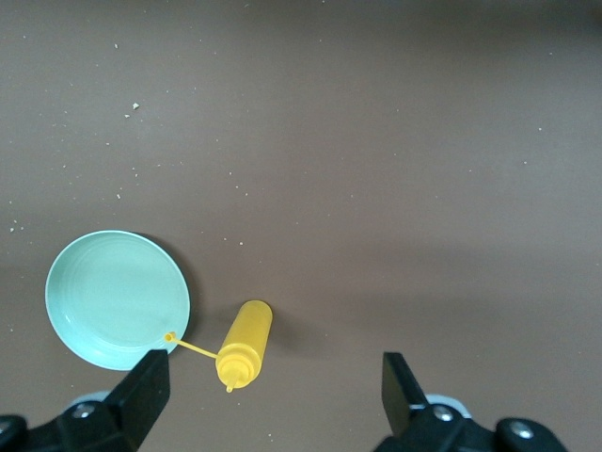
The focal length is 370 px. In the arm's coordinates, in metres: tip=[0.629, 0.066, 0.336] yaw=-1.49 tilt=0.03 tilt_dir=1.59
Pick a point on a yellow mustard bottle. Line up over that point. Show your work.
Yellow mustard bottle: pixel (239, 360)
Spot straight below the gripper: (300, 243)
Offset right in the picture ≈ -0.059 m
Offset up in the picture ≈ -0.097 m
Picture right, in the arm's axes = (cos(yaw), sin(yaw)) = (cos(-1.49), sin(-1.49)) = (0.081, -0.997)
Picture up, in the arm's axes = (-sin(yaw), cos(yaw)) = (0.997, 0.081)
Move = offset right · picture right + offset up · picture up = -0.059 · (0.081, -0.997) + (-0.097) · (0.997, 0.081) = (-0.101, 0.051) m
New position = tip + move = (0.629, 0.066) + (-0.101, 0.051) = (0.528, 0.117) m
Distance to move = √((-0.101)² + 0.051²) = 0.113 m
Lined up before the move (within 0.02 m)? 0.113 ≥ 0.02, so no
